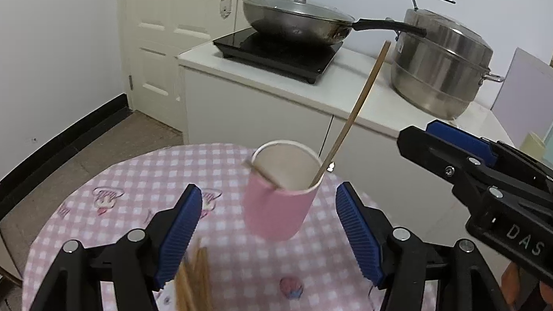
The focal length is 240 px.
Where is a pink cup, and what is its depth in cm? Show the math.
Pixel: (274, 213)
Endpoints: (248, 184), (314, 197)
Span in the image = √((314 − 248)² + (197 − 184)²) = 67 px
Physical span ≈ 7.2 cm
Depth = focal length × physical span / span in the image = 240 × 7.2 / 67 = 25.8 cm
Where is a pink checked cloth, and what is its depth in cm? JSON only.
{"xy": [248, 270], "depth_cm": 25.6}
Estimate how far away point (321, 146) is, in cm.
53.0
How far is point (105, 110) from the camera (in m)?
1.46
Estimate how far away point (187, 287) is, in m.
0.21
